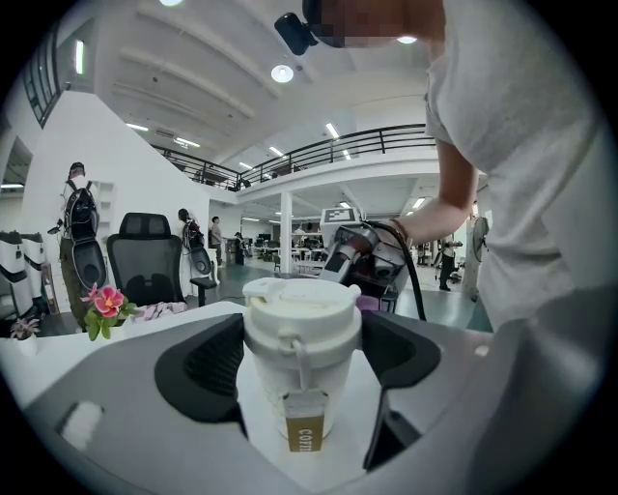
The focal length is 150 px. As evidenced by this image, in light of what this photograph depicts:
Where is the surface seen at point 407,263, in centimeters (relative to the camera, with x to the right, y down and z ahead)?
(14.6, 2.7, 18.1)

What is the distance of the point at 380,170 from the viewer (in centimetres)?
287.3

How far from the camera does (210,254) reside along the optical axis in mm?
2803

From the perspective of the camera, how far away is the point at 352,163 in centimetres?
306.9

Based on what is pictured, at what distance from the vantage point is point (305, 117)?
4127mm

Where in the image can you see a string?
(301, 438)

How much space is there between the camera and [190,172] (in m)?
3.77

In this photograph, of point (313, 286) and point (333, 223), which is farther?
point (333, 223)

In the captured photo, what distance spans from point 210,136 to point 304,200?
17.379 feet

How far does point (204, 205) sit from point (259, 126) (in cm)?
428.2

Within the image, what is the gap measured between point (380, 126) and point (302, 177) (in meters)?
2.50

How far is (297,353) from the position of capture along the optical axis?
6.1cm

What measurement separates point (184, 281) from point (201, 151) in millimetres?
6891

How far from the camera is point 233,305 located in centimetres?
47.9

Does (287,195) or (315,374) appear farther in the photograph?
(287,195)

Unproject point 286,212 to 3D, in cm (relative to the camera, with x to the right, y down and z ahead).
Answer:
(-52.1, -92.5, 409.1)

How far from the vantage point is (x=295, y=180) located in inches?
154.14

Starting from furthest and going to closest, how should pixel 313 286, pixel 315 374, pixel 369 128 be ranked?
pixel 369 128 → pixel 313 286 → pixel 315 374
